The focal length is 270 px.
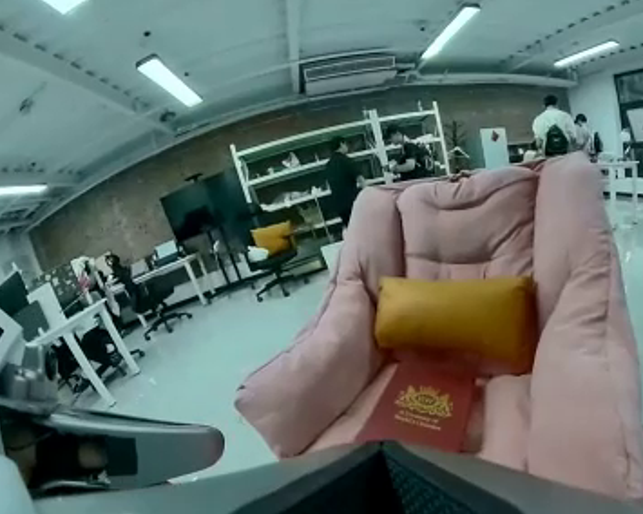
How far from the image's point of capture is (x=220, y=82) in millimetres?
3513

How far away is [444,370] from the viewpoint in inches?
19.27

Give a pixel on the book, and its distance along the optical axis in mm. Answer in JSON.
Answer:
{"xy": [437, 402], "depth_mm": 416}

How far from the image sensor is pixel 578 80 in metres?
3.54

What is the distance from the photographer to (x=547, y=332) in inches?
14.14

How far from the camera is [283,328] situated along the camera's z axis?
7.748 feet

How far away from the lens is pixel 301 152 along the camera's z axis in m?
4.19

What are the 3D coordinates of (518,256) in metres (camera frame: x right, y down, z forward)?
(0.446, -0.018, 0.527)

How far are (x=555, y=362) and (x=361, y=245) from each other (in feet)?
1.75

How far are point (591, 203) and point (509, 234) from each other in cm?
20.0

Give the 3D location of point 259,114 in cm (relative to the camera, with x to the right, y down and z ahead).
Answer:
(-102.8, -225.1, 435.4)

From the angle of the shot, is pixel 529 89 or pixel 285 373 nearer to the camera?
pixel 285 373

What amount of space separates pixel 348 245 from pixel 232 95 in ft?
14.03

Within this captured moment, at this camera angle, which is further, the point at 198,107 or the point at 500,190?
the point at 198,107

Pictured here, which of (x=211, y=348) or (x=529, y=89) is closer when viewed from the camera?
(x=211, y=348)

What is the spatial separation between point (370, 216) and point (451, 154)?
13.428 feet

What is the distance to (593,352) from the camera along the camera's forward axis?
0.763 ft

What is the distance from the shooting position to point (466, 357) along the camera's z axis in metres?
0.49
